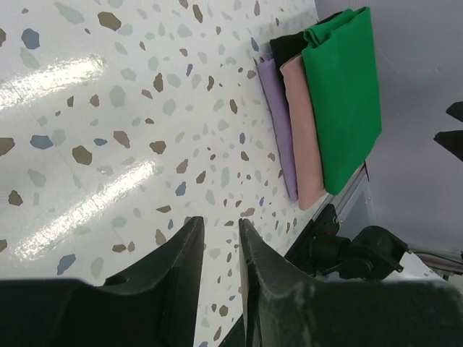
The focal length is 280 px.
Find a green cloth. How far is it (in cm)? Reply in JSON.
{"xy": [338, 56], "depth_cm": 38.7}
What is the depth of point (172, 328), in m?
0.076
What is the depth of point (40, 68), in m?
0.227
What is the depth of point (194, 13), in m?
0.330
